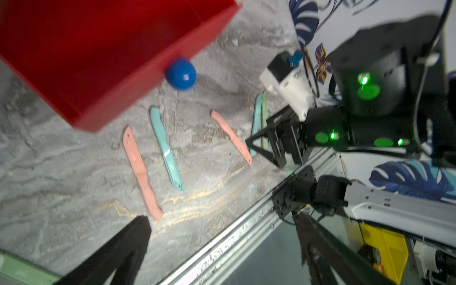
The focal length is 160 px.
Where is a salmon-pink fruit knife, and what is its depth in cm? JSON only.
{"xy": [130, 145], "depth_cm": 29.1}
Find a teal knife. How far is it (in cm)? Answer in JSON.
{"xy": [157, 125], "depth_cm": 31.5}
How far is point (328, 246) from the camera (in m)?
0.069
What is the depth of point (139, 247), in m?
0.086
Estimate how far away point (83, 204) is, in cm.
25.5
